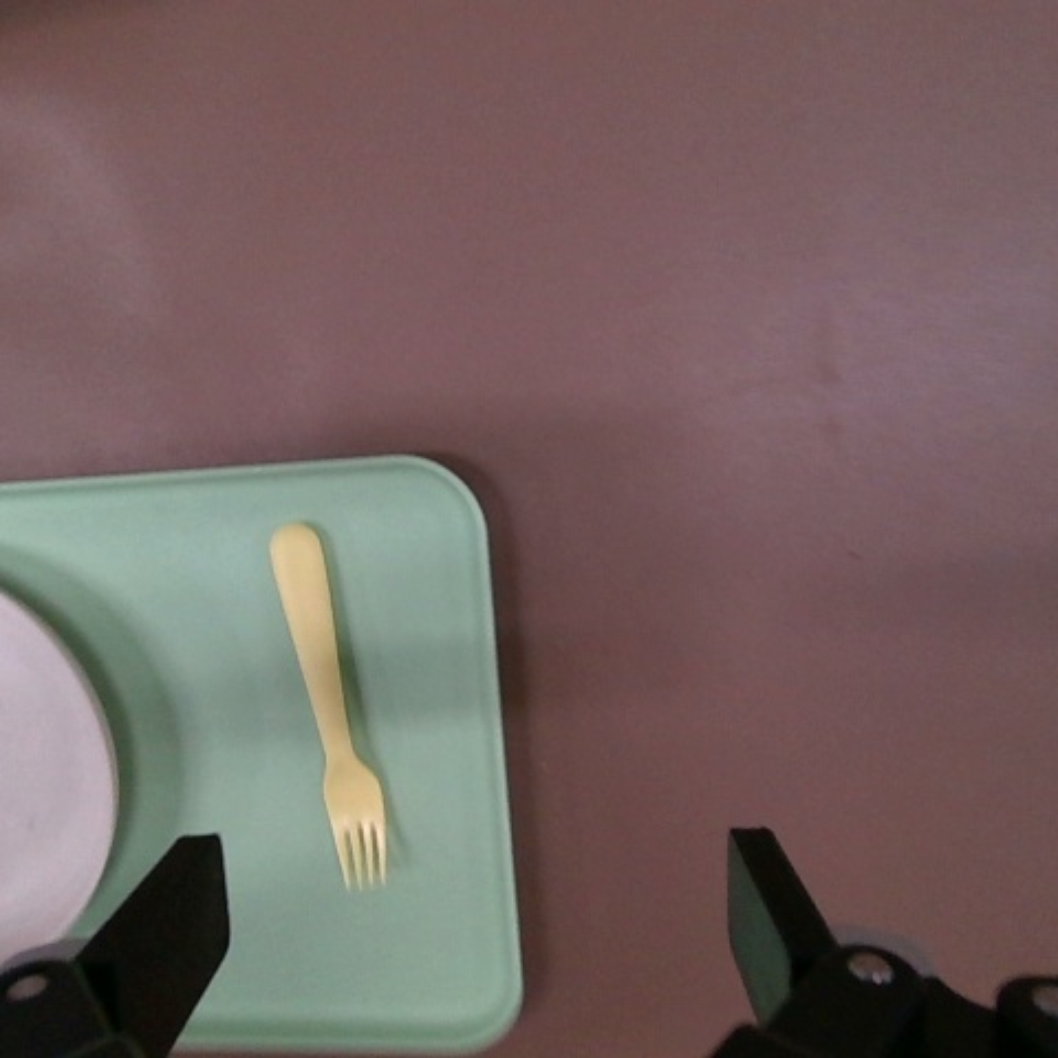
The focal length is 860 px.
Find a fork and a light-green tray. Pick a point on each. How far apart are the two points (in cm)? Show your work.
Fork: pixel (296, 549), depth ≈ 35.8 cm
Light-green tray: pixel (144, 567), depth ≈ 37.0 cm
Gap in the image plane ≈ 7.0 cm
Depth gap = 37.0 − 35.8 = 1.2 cm
Total distance = √(gap in the image plane² + depth gap²) = √(7.0² + 1.2²) = 7.1 cm
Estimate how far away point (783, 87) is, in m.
0.315
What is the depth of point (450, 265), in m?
0.339
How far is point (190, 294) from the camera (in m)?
0.352
